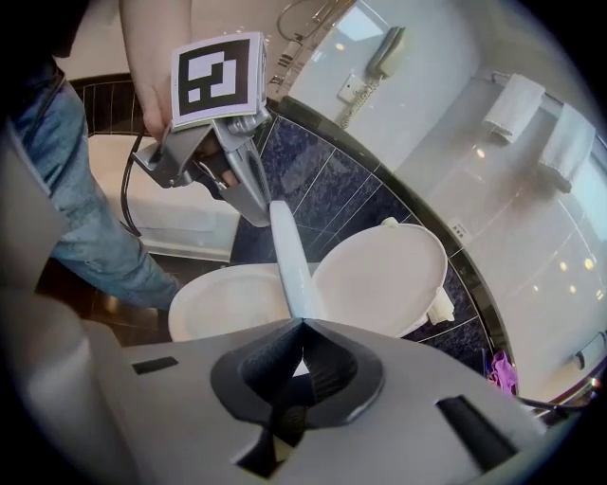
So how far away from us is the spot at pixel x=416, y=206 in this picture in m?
0.496
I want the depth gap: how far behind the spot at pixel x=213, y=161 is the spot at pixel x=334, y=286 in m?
0.395
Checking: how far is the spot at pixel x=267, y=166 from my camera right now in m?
0.463
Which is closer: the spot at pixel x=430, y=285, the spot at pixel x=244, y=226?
spot at pixel x=430, y=285
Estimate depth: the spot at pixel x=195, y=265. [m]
0.773
